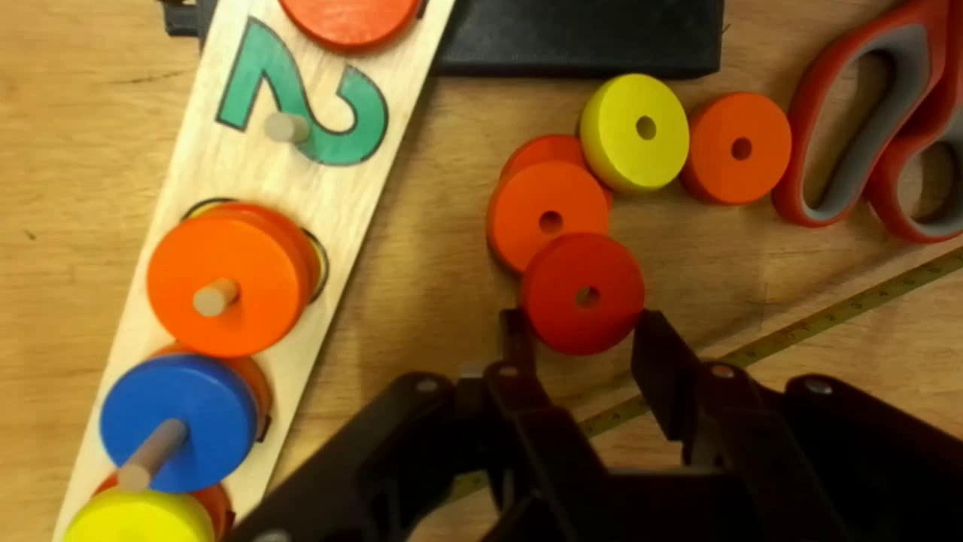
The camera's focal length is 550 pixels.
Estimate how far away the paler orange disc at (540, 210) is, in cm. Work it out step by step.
Real span ~ 3.7 cm
Edge pixels: (487, 235), (599, 185)
Apparent span = sqrt((599 - 487)**2 + (235 - 185)**2) = 123 px
Distance = focal length * real span / apparent span = 550 * 3.7 / 123 = 16.5 cm
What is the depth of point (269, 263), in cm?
13.3
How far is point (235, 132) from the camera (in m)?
0.145
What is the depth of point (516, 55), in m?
0.160
